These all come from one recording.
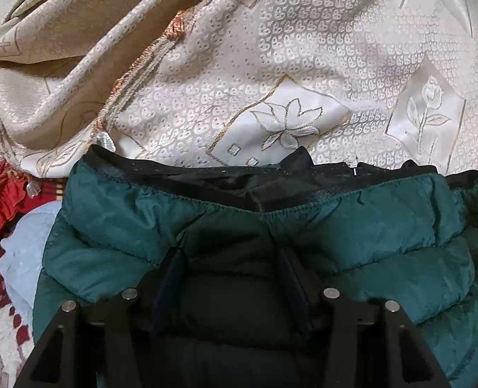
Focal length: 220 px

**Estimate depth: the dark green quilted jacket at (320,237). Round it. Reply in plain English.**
Looking through the camera, the dark green quilted jacket at (320,237) is about 12 centimeters away.

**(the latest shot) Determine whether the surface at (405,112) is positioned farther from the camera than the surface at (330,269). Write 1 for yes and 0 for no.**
1

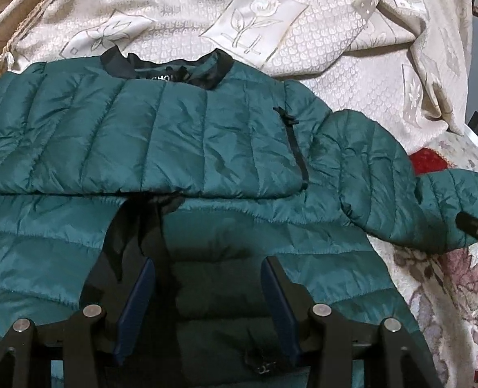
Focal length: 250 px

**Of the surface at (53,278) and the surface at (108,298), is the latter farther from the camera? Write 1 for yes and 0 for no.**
0

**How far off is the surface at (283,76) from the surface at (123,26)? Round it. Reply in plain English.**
As the crow flies, the surface at (123,26) to the surface at (283,76) is 25 centimeters.

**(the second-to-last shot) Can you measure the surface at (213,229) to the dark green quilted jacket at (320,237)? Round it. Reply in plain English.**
The vector from the surface at (213,229) to the dark green quilted jacket at (320,237) has a length of 6 centimeters.

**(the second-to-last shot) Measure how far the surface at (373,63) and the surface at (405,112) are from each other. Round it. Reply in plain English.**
The surface at (405,112) lies at a distance from the surface at (373,63) of about 8 centimeters.

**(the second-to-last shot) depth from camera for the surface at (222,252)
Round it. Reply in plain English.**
The surface at (222,252) lies at roughly 12 centimeters from the camera.

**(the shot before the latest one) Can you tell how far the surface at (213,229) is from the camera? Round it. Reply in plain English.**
Relative to the camera, the surface at (213,229) sits at a depth of 12 centimeters.

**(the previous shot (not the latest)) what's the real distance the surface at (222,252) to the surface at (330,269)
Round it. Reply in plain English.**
Measured point to point, the surface at (222,252) and the surface at (330,269) are 6 centimeters apart.

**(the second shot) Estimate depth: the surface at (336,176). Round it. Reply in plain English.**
From where the picture was taken, the surface at (336,176) is about 28 centimeters away.

